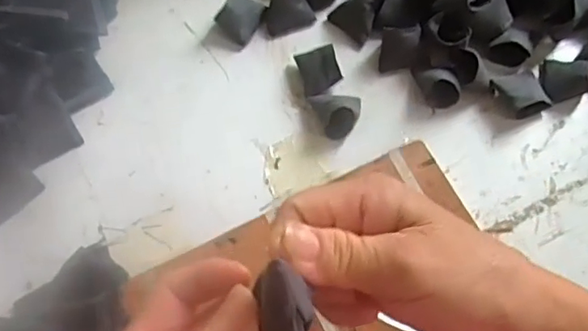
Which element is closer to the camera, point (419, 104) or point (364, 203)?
point (364, 203)

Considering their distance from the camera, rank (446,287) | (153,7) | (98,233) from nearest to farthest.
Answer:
(446,287) → (98,233) → (153,7)

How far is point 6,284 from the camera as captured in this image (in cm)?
42.3

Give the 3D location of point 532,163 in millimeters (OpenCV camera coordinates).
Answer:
(192, -1, 455)

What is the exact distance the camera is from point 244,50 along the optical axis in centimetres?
50.1

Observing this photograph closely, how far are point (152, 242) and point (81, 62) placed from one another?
0.544 ft

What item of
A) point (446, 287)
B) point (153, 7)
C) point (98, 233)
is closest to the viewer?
point (446, 287)

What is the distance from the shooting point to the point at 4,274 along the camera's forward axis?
0.425 meters

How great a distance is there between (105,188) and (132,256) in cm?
6.3

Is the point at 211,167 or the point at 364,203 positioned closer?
the point at 364,203

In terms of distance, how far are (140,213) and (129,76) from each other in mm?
124

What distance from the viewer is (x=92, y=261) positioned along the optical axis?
0.393 meters

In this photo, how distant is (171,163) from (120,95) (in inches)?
3.01

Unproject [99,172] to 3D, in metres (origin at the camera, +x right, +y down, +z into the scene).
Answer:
(-0.158, 0.006, 0.455)

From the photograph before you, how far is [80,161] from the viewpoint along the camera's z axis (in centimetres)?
45.6

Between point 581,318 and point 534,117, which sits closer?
point 581,318

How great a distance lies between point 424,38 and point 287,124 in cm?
13.4

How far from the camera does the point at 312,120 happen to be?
47.1 centimetres

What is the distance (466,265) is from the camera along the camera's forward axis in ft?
0.695

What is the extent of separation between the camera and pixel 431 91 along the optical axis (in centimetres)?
46.4

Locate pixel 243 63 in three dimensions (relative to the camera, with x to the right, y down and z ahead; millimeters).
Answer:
(-44, -89, 496)

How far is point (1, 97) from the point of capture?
1.478ft

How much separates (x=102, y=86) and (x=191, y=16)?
10.4 centimetres
